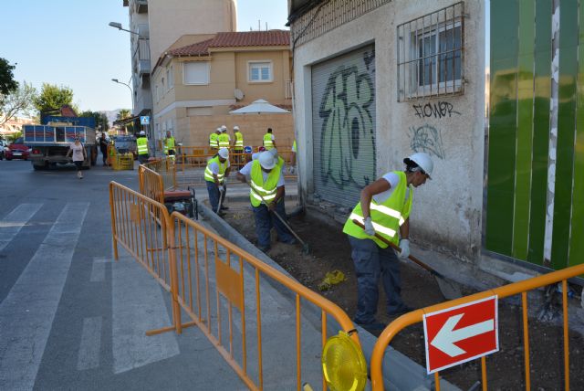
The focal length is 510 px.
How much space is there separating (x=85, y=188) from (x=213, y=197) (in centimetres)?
691

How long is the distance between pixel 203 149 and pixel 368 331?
21118mm

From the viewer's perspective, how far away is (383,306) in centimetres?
536

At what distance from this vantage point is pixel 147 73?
40.9m

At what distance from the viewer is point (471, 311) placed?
2.32 meters

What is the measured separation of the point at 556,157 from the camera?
4.40 meters

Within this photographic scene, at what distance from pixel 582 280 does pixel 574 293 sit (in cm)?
18

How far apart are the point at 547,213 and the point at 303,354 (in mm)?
2482

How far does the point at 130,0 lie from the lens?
50531mm

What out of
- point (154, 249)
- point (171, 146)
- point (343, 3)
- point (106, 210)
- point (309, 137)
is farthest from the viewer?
point (171, 146)

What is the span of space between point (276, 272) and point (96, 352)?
2.32 m

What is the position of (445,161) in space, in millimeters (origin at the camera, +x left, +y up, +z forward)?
(-1744, 388, 5812)

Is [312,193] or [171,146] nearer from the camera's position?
[312,193]

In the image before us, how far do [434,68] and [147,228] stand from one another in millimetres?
3963

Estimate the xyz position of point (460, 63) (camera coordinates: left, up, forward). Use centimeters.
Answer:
(-186, 145, 565)

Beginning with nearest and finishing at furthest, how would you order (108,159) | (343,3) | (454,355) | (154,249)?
(454,355) → (154,249) → (343,3) → (108,159)

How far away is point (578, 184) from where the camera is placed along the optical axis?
4242mm

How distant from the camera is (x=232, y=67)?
2802cm

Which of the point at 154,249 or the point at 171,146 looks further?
the point at 171,146

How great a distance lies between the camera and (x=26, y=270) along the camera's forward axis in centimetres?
683

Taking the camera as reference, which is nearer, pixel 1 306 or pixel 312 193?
pixel 1 306

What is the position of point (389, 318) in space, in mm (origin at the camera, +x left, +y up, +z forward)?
(-963, -1216, 5078)

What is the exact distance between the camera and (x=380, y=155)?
7.30m
